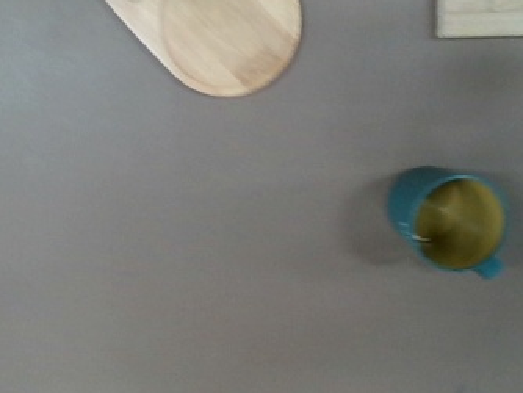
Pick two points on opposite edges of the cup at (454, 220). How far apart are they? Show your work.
Real size ≈ 10.5 cm
Edge pixels: (388, 208), (505, 230)
Apparent size = √((505 − 388)² + (230 − 208)²) = 119 px
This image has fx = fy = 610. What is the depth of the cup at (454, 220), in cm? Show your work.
Depth = focal length × real size ÷ apparent size = 610 × 10.5 ÷ 119 = 53.8 cm
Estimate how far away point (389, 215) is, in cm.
59.7
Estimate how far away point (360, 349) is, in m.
0.62
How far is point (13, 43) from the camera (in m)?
0.57
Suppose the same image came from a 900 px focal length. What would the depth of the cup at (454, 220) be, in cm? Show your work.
Depth = focal length × real size ÷ apparent size = 900 × 10.5 ÷ 119 = 79.4 cm
